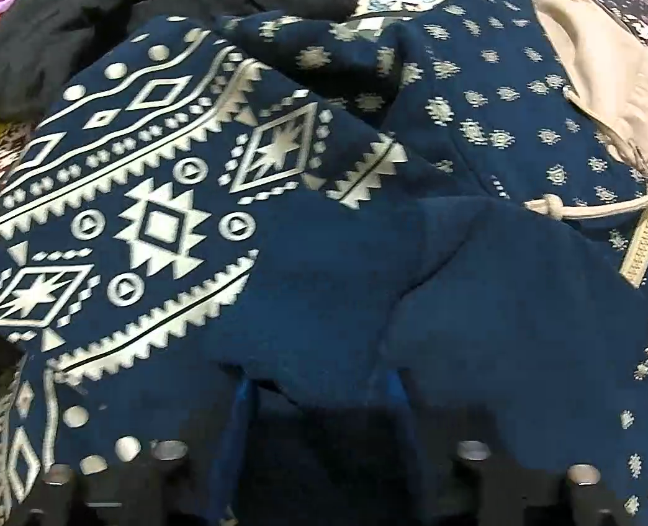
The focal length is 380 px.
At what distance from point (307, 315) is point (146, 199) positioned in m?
0.062

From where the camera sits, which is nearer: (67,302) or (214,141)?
(67,302)

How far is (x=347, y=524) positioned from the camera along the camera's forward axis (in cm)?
8.7

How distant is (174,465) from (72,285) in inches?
2.65

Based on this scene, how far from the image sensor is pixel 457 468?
68 millimetres

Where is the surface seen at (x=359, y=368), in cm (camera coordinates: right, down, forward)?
(1.0, 3.0, 10.7)

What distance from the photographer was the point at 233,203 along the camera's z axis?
11.6 cm

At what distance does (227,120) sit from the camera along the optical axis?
12.2 cm

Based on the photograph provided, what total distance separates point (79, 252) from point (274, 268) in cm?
6.3

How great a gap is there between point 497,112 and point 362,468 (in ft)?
0.494

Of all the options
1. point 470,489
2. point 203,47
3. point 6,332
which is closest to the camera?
point 470,489

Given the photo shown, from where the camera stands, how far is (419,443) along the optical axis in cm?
7.6

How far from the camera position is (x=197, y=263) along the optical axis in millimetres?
109

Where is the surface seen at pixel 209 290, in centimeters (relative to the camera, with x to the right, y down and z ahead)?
(-3.3, 0.8, 10.7)

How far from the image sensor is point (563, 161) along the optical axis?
145 mm

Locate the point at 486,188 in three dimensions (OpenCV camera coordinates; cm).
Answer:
(6.1, -2.9, 13.3)

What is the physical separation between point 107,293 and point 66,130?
61 mm

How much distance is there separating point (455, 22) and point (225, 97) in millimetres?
130

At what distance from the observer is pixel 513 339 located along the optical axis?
0.106 meters

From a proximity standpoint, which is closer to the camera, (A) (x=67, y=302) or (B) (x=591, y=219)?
(A) (x=67, y=302)

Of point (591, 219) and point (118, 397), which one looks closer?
point (118, 397)

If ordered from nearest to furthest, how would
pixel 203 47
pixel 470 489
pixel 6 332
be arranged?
pixel 470 489
pixel 6 332
pixel 203 47

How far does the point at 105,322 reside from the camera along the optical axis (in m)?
0.098
